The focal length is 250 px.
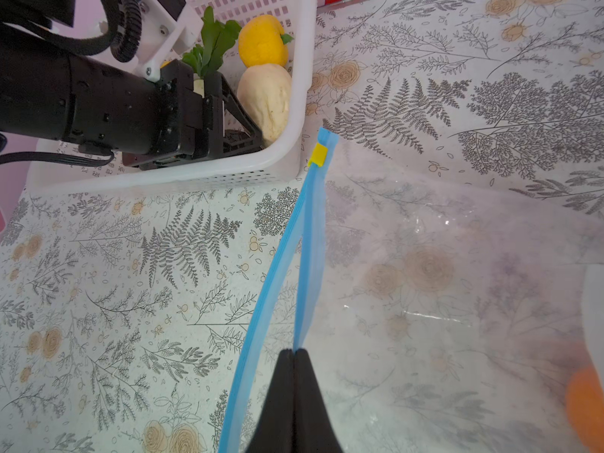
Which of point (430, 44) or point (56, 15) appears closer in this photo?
point (56, 15)

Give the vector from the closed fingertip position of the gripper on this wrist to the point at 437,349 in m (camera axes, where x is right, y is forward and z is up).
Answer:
(0.114, 0.118, -0.046)

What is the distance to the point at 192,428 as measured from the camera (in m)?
0.257

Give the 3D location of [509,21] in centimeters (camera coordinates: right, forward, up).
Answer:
(21.9, 27.1, 20.3)

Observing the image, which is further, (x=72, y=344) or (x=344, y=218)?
(x=72, y=344)

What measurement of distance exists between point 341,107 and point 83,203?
441 millimetres

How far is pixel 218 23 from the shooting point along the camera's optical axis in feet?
1.023

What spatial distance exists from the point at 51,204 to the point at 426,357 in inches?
24.31

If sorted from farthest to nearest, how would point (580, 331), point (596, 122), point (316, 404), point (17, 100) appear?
point (596, 122) > point (580, 331) > point (17, 100) > point (316, 404)

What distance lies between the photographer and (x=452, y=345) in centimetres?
21.1

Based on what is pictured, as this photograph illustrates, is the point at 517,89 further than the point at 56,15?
Yes

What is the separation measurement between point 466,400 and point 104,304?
0.419 metres

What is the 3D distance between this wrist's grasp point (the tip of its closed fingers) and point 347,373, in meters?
0.158

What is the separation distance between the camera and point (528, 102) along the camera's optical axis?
0.799ft

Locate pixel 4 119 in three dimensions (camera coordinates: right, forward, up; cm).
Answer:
(-16.8, 13.6, 5.6)

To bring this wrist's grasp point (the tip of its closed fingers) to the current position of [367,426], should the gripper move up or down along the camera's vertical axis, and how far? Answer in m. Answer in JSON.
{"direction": "down", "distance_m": 0.105}

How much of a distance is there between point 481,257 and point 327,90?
243 millimetres

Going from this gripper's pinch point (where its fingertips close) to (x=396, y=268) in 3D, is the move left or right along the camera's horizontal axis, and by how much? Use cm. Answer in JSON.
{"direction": "right", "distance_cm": 9.1}

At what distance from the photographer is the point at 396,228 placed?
0.249 meters

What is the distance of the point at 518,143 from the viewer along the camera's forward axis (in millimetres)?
236

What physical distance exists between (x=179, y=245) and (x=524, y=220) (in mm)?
363

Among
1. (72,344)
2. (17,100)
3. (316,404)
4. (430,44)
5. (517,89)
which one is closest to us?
(316,404)

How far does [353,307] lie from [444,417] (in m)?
0.098

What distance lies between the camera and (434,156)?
25.7 centimetres

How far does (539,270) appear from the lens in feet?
0.679

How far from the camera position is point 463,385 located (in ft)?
0.662

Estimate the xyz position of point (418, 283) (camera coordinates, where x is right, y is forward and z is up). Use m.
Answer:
(0.103, 0.230, -0.047)
